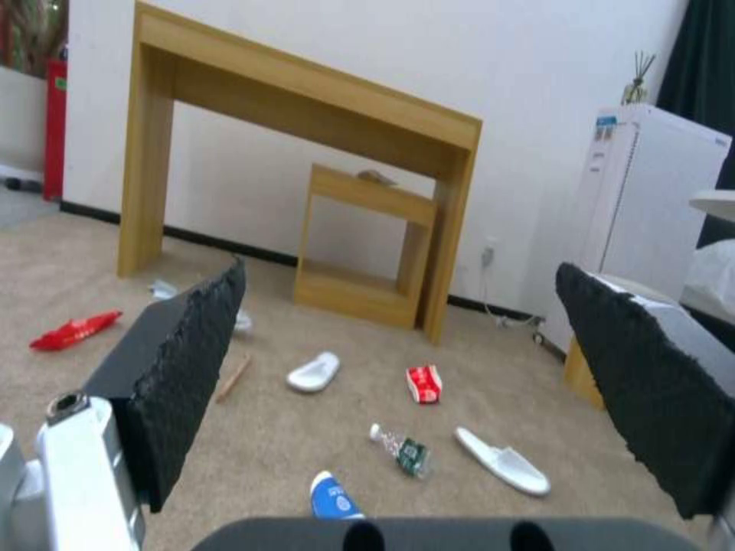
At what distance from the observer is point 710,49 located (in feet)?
7.707

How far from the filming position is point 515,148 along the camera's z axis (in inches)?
88.92

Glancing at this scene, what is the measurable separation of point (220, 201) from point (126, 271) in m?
0.681

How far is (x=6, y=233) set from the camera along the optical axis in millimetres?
1523

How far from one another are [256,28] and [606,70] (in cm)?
210.3

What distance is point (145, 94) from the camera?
1.409m

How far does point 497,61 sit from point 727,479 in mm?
2387

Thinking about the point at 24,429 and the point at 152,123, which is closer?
the point at 24,429

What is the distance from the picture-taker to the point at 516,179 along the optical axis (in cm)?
229.5

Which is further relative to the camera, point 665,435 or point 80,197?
point 80,197

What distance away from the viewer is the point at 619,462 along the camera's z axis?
124.4 centimetres

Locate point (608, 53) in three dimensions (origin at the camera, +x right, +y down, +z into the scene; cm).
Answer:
(148.5, -102.4, 224.1)

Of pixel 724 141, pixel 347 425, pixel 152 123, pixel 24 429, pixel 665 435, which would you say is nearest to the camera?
pixel 665 435

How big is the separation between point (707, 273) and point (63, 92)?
3924 millimetres

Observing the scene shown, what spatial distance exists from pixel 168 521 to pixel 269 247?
1.581 m

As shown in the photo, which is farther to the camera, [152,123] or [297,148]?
[297,148]

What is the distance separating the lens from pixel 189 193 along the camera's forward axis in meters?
2.041

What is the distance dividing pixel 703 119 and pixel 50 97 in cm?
396.7

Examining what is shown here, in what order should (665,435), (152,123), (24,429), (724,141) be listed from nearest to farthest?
(665,435) < (24,429) < (152,123) < (724,141)

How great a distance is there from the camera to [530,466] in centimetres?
100.7

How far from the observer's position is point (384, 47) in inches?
80.59

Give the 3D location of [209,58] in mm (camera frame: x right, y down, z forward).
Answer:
(-597, -614, 1380)

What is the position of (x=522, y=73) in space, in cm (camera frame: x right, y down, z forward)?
(92.6, -90.3, 218.0)
